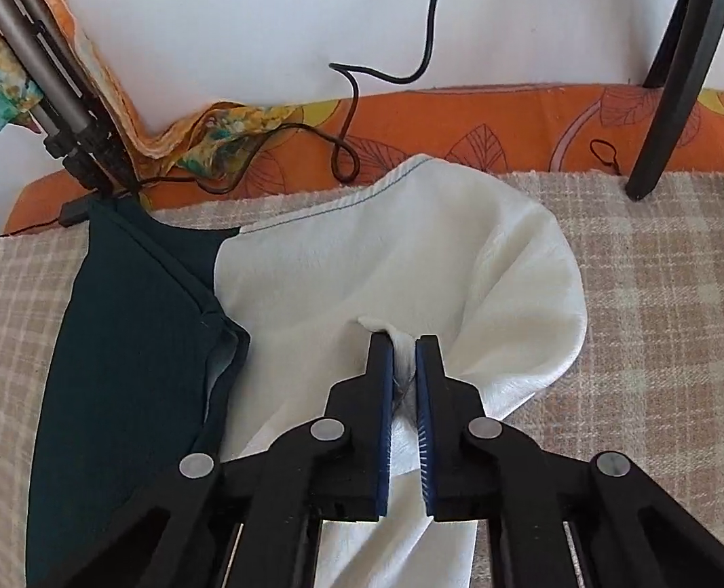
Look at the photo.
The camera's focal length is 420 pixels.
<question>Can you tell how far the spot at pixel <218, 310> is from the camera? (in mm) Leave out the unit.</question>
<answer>198</answer>
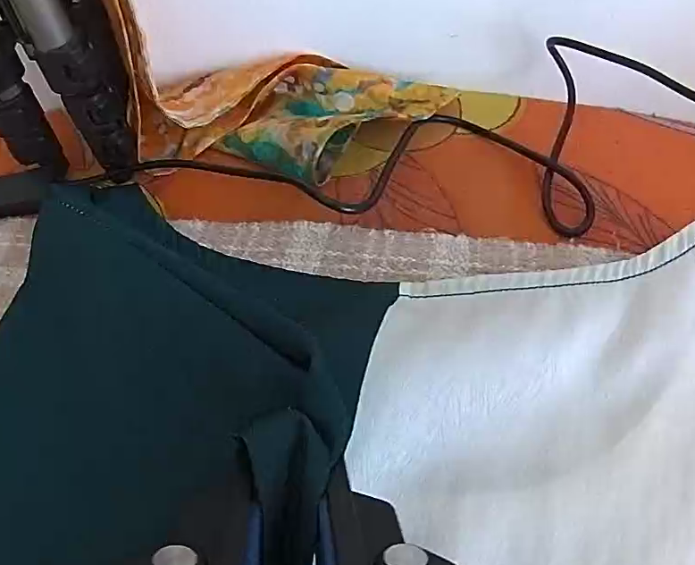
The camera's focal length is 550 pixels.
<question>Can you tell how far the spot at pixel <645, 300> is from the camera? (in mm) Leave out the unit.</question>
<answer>158</answer>
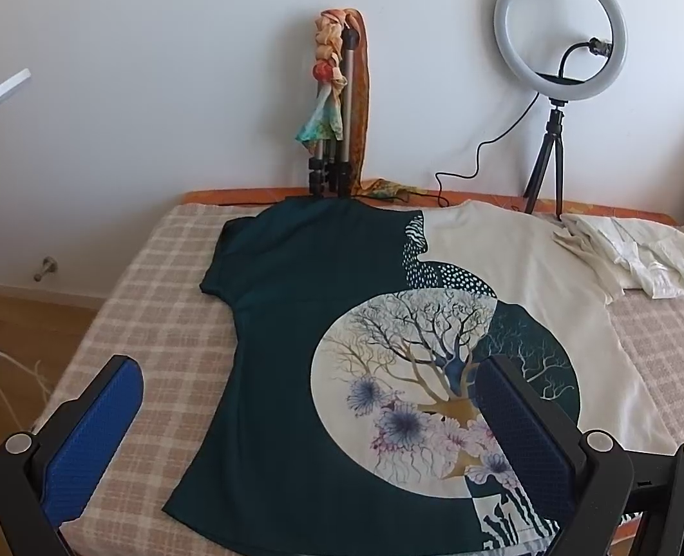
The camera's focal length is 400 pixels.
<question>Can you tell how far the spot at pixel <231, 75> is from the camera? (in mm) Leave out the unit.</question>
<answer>593</answer>
